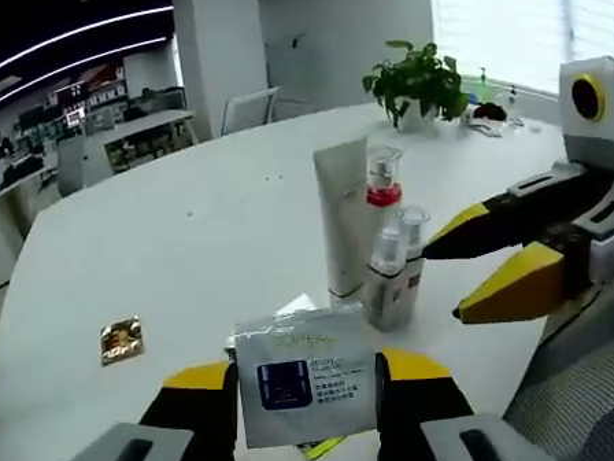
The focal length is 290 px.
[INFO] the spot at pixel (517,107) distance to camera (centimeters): 123.4
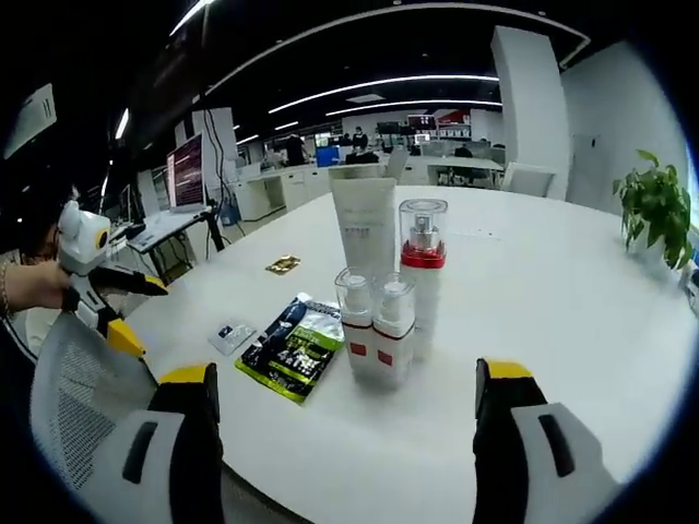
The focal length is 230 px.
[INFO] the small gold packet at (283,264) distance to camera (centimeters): 49.7
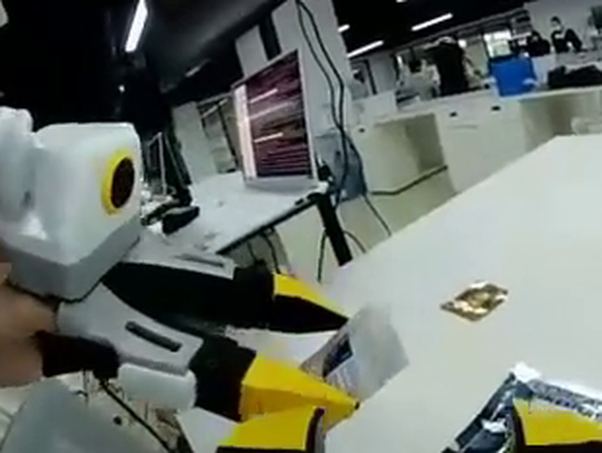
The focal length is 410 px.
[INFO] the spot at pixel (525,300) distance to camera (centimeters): 40.0
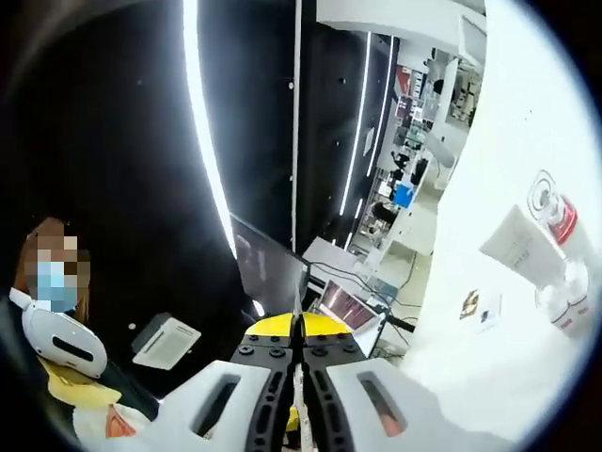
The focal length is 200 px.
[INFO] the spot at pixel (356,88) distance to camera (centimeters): 360.3
